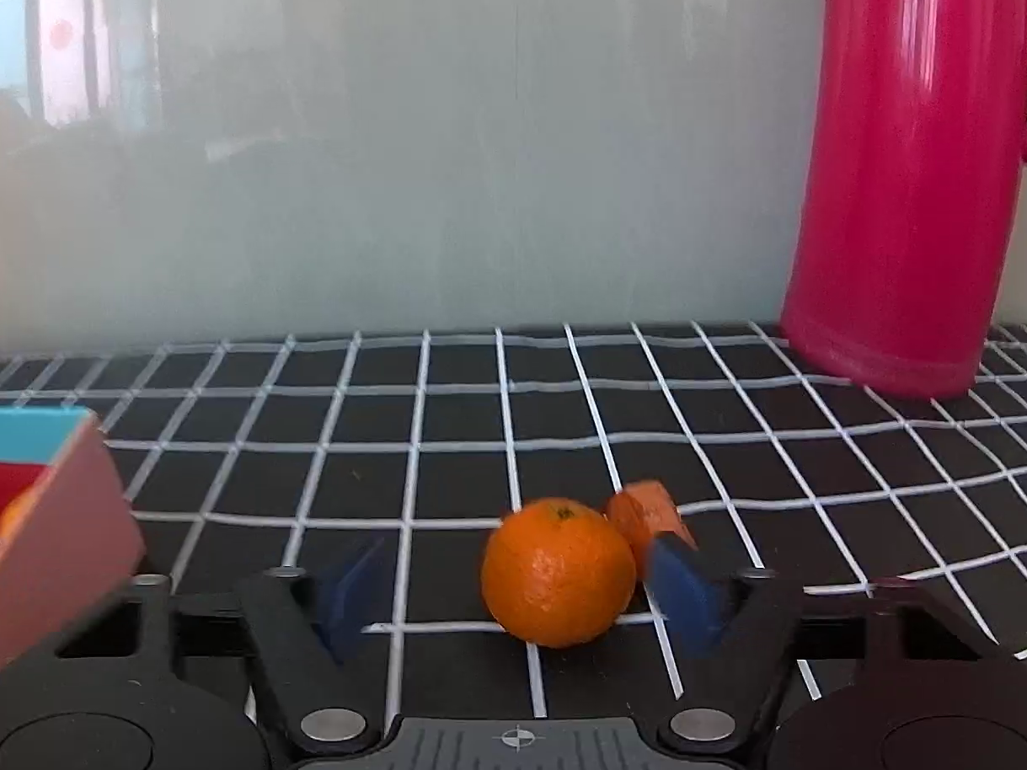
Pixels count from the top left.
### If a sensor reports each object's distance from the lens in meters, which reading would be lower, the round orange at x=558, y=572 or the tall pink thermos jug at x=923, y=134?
The round orange

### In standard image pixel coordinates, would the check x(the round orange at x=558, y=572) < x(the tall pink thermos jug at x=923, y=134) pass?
Yes

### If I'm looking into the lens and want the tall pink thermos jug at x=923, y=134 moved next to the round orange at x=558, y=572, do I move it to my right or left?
Right

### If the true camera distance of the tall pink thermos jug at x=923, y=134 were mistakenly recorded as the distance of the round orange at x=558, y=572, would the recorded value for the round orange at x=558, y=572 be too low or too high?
Too high

